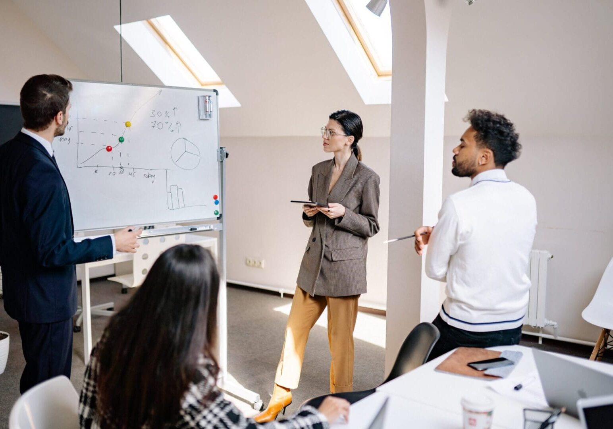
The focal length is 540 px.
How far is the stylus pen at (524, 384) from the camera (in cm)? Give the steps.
Edge pixels: (513, 389), (535, 377)
Actual span parallel to the image plane ≈ 7.1 cm
Span in the image = √((535 - 513)² + (389 - 377)²) = 25 px
Depth = focal length · actual span / span in the image = 540 · 7.1 / 25 = 153.4 cm
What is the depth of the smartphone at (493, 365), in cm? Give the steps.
Edge pixels: (470, 367), (511, 360)
Actual span parallel to the image plane ≈ 12.7 cm
Span in the image = √((511 - 470)² + (367 - 360)²) = 42 px
Depth = focal length · actual span / span in the image = 540 · 12.7 / 42 = 163.3 cm
